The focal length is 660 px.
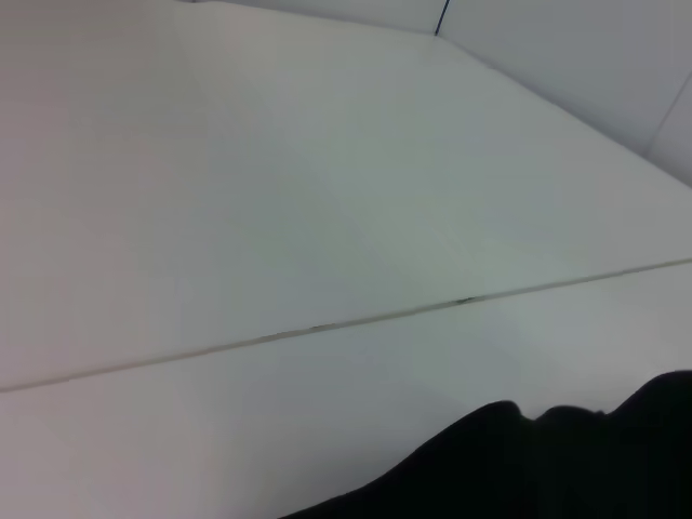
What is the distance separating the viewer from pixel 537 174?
0.664 m

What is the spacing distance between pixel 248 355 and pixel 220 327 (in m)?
0.023

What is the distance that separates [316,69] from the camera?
73.9cm

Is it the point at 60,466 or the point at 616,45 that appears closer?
the point at 60,466

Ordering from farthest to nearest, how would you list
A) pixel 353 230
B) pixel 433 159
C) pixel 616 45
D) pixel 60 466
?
pixel 616 45 → pixel 433 159 → pixel 353 230 → pixel 60 466

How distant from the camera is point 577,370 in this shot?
398 millimetres

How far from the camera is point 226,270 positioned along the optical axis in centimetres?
37.8

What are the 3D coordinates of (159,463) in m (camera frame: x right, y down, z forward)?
(-0.070, 0.078, 0.260)

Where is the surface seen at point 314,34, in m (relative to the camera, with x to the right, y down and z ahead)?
(-0.032, -0.298, 0.859)

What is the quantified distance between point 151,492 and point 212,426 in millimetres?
40

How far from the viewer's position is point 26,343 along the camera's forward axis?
292 mm

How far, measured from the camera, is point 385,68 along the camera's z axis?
2.692ft

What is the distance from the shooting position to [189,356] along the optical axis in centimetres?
31.4

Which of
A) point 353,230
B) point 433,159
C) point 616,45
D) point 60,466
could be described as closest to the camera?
point 60,466

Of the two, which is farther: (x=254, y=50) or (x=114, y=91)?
(x=254, y=50)

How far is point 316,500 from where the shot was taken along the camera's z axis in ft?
0.879

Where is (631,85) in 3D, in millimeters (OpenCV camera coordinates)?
(367, -223, 834)

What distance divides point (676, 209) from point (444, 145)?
25.9 centimetres

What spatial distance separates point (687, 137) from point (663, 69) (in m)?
0.088

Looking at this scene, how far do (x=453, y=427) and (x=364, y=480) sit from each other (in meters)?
0.056

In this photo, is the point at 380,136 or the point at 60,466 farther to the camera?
the point at 380,136

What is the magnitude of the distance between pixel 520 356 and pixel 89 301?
242 mm

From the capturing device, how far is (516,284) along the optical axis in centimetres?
46.2
